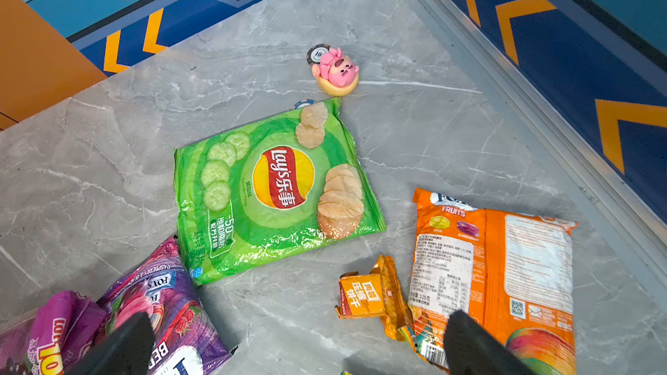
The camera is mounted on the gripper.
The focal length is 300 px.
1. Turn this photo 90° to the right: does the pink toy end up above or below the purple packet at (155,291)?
below
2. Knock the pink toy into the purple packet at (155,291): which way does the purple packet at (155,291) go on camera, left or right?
left
